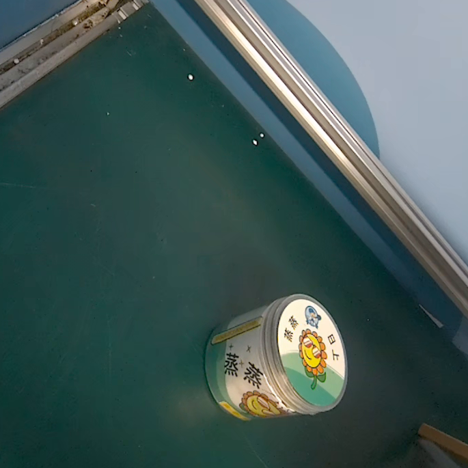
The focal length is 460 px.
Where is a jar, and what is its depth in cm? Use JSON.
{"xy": [279, 358], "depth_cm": 32.7}
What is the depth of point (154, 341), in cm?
36.9
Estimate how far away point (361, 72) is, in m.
0.504
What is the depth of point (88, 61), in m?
0.443
